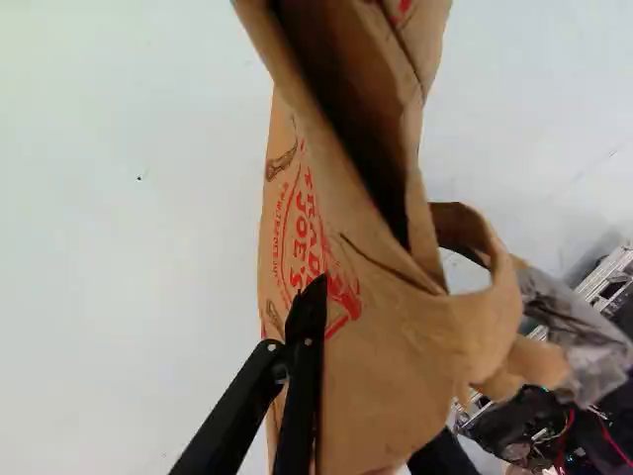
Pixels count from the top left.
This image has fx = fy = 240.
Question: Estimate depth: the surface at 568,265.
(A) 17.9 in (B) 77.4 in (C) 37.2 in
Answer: (A)

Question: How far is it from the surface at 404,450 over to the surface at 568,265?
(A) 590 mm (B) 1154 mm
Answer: (A)

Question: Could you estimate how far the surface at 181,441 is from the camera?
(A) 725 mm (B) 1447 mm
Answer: (A)

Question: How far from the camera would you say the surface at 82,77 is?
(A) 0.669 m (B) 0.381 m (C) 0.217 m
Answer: (B)

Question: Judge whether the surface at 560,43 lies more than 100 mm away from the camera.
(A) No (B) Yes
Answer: (B)

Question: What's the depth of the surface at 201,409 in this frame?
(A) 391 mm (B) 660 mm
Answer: (B)

